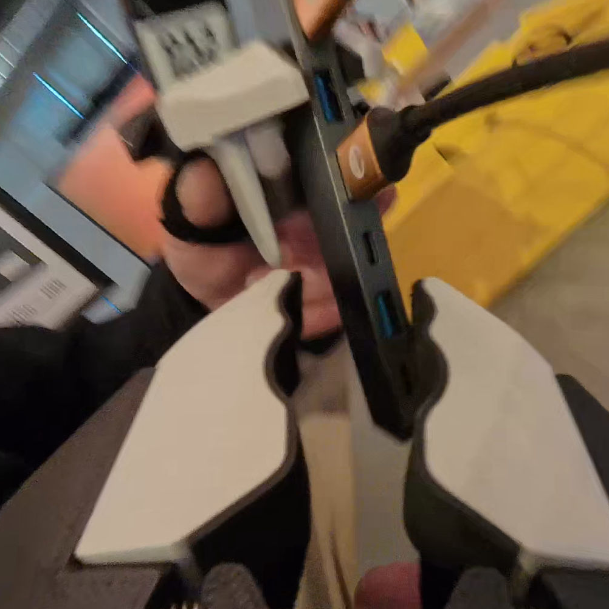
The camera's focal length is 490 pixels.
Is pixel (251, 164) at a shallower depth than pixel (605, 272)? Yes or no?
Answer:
yes
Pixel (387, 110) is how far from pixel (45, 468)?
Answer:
0.083 m
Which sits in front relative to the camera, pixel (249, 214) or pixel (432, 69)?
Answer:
pixel (249, 214)
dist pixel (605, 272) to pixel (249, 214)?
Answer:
0.241 m
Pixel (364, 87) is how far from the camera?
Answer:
0.134 m
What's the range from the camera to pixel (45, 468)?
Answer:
0.076 m
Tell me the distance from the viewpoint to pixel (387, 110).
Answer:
0.092 m
